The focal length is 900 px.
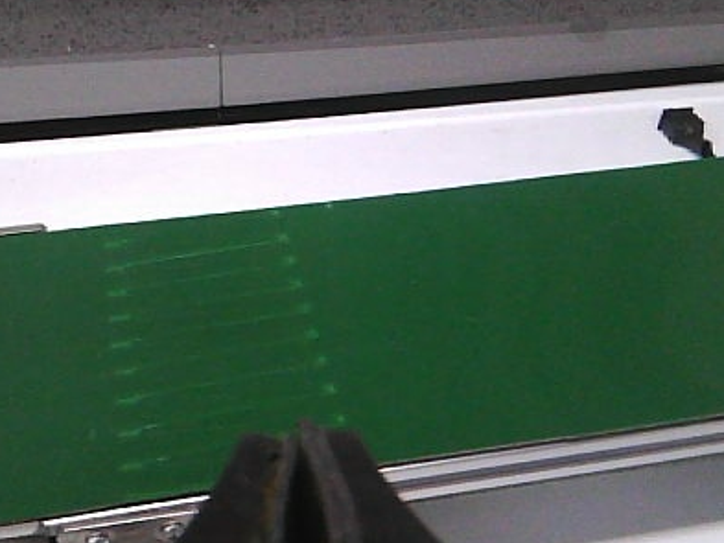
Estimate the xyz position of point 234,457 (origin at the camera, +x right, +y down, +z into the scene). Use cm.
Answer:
(-1.6, 2.3, 11.1)

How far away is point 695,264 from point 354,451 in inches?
12.86

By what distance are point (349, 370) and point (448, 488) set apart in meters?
0.057

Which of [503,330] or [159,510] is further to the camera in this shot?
[503,330]

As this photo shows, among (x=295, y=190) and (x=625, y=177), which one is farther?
(x=295, y=190)

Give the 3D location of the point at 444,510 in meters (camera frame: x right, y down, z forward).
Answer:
(0.034, 0.100, 0.380)

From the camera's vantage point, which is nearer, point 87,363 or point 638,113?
point 87,363

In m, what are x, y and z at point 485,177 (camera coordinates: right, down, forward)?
(0.075, -0.057, 0.561)

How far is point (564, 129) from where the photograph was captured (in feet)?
1.989

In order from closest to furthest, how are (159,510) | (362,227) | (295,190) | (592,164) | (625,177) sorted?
(159,510)
(362,227)
(625,177)
(295,190)
(592,164)

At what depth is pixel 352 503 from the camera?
9.7 cm

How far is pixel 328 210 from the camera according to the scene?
41.5 centimetres

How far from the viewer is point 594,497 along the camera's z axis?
0.388 m

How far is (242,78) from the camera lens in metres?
0.580

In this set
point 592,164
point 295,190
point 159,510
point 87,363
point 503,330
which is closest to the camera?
point 159,510

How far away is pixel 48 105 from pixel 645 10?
1.262 ft

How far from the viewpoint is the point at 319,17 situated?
1.807 ft

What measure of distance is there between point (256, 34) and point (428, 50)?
117 mm

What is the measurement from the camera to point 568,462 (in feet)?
1.094

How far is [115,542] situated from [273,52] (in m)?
0.359

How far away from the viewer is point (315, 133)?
0.586 m

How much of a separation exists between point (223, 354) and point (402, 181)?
9.37 inches

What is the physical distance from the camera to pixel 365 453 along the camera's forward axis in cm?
11.1
